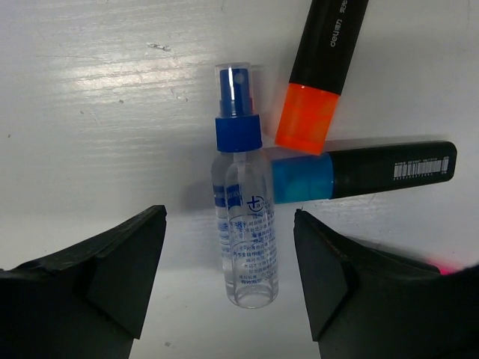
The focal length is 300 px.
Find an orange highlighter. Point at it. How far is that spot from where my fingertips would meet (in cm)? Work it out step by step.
Where the fingertips would meet: pixel (227, 215), depth ~ 14.9 cm
Orange highlighter: pixel (334, 20), depth ~ 13.5 cm
Forward = object depth - fingertip depth = 13.5 - 14.9 = -1.4 cm
Right of the fingertips ~ 5.0 cm
Down from the fingertips ~ -9.2 cm
Straight-line distance = sqrt(forward**2 + right**2 + down**2) = sqrt((-1.4)**2 + 5.0**2 + (-9.2)**2) = 10.6 cm
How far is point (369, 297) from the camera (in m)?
0.061
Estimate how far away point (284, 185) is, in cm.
15.8
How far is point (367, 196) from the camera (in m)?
0.179
